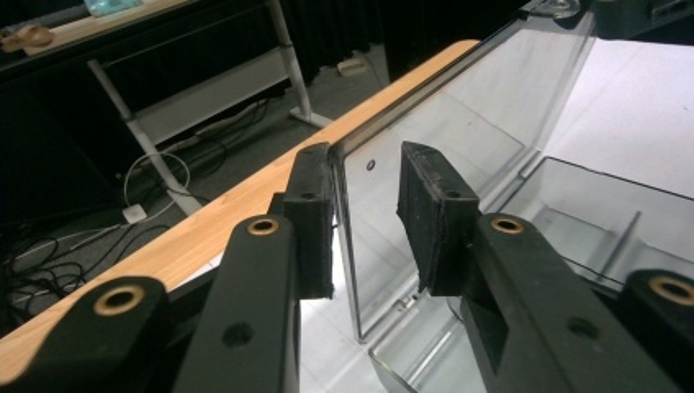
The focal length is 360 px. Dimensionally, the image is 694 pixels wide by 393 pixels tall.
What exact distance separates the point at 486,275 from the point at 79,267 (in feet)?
5.408

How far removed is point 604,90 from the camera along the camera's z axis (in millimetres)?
368

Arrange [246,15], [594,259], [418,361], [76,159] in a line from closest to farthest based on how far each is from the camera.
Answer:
[418,361] → [594,259] → [76,159] → [246,15]

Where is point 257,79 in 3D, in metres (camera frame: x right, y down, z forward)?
(-0.416, -0.545, 1.641)

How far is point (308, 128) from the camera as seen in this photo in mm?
1791

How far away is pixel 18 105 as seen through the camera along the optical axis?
3.630 feet

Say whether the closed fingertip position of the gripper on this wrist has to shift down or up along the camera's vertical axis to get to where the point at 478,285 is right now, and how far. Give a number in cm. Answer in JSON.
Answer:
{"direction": "down", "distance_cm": 2.4}

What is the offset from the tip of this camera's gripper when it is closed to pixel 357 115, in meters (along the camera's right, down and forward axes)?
(0.008, -0.102, 0.355)

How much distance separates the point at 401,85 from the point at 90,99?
1.218 meters

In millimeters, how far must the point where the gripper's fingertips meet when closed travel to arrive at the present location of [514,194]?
161

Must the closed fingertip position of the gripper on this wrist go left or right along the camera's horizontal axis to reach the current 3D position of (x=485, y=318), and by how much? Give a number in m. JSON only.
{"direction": "right", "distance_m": 0.025}

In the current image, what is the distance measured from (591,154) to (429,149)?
266 mm

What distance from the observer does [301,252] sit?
8.3 centimetres

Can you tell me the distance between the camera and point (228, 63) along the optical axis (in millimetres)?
1519

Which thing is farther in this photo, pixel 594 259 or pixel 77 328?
pixel 594 259

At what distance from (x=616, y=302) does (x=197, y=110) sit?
1647 mm

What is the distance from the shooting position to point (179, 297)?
72 millimetres

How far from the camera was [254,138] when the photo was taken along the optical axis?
1.810 m

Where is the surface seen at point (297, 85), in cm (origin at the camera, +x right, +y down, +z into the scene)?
(-24.4, -53.6, 171.2)

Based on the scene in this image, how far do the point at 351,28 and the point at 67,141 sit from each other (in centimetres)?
159.0

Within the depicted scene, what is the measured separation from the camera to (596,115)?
34.0 centimetres

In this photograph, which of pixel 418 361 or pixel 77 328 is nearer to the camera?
pixel 77 328

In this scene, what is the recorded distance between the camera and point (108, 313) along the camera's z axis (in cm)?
5.6

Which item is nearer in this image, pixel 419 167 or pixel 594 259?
pixel 419 167

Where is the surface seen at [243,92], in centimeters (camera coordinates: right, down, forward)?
(-47.8, -47.8, 161.8)

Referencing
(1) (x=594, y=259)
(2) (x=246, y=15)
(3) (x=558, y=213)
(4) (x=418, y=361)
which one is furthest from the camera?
(2) (x=246, y=15)

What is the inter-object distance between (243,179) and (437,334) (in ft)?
4.776
